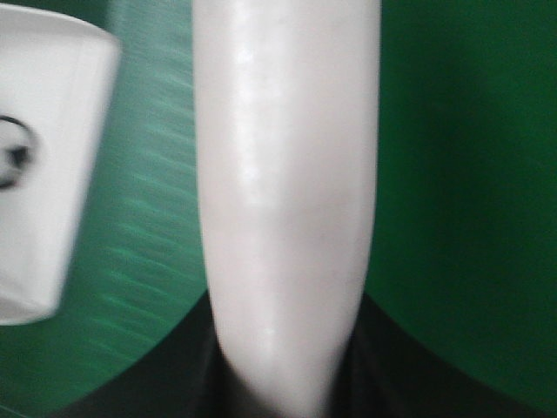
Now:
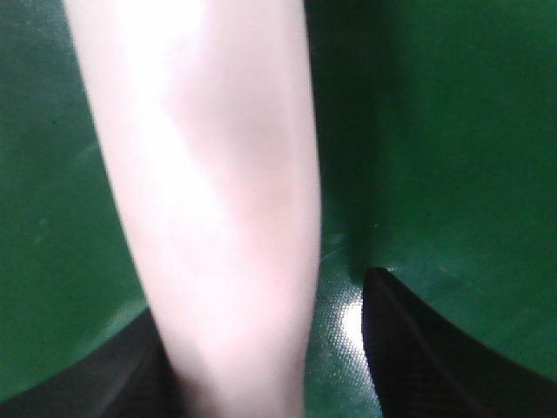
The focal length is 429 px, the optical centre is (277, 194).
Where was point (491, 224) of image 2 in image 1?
[540, 352]
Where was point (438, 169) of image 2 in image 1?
[517, 324]
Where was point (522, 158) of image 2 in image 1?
[554, 324]
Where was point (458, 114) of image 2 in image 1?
[526, 301]
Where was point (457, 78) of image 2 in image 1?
[526, 287]
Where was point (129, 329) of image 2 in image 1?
on the gripper
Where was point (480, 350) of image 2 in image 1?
on the gripper
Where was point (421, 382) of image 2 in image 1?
on the gripper
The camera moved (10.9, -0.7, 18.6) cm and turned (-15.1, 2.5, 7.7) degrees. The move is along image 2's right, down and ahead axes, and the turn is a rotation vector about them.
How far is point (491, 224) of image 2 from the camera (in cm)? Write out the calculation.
Match in image 1: (540, 352)
Lens distortion: small
With the camera's turn undone = (540, 352) rotated by (15.1, -2.5, -7.7) degrees = (513, 198)
Parallax in y = 198 − 224 = -26 px
Pixels from centre = 198 − 194 = 4 px
Depth = (focal length × move down − pixels from centre × move ahead) / parallax = (429 × (-0.7) − 4 × 18.6) / (-26) = (-300.3 − 74.4) / (-26) = -374.7 / (-26) = 14.4 cm
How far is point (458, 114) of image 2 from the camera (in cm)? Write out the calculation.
Match in image 1: (526, 301)
Lens distortion: small
With the camera's turn undone = (526, 301) rotated by (15.1, -2.5, -7.7) degrees = (501, 154)
Parallax in x = 501 − 458 = 43 px
Pixels from centre = 501 − 277 = 224 px
Depth = (focal length × move right − pixels from centre × move ahead) / parallax = (429 × 10.9 − 224 × 18.6) / 43 = (4676.1 − 4166.4) / 43 = 509.7 / 43 = 11.9 cm
